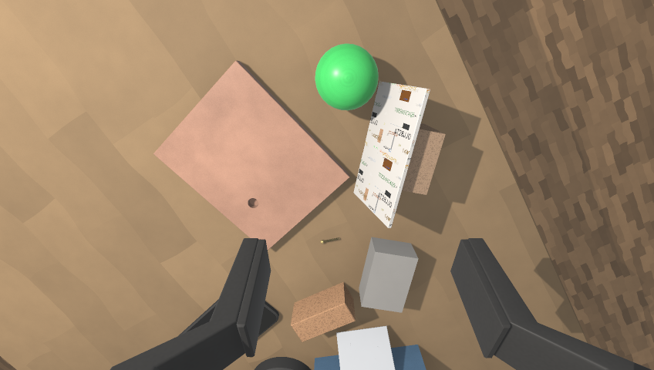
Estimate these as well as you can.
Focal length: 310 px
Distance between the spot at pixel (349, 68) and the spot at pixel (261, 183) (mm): 150 mm
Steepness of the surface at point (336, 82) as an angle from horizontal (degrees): 21 deg
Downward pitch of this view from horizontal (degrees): 71 deg
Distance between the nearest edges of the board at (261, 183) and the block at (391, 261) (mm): 74 mm
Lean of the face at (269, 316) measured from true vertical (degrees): 89 deg
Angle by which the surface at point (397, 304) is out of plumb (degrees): 90 deg
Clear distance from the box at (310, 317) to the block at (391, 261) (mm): 13 mm
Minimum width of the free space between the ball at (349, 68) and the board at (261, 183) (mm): 37 mm
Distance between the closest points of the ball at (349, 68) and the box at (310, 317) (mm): 209 mm
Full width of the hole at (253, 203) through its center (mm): 12 mm
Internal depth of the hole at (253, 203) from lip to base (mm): 8 mm
